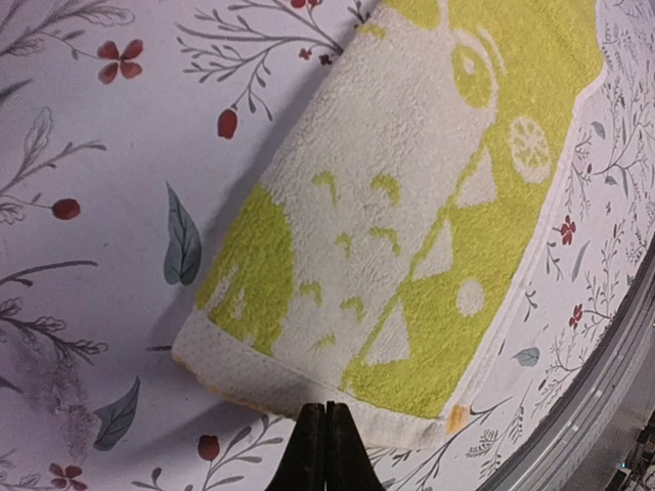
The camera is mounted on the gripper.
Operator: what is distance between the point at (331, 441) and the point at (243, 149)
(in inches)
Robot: 3.1
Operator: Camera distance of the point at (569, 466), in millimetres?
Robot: 236
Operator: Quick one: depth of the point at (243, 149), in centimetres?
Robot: 9.1
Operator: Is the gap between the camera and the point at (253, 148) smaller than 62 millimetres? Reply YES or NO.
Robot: NO
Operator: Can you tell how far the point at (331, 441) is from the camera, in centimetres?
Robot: 7.3
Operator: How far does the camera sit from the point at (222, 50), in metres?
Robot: 0.085
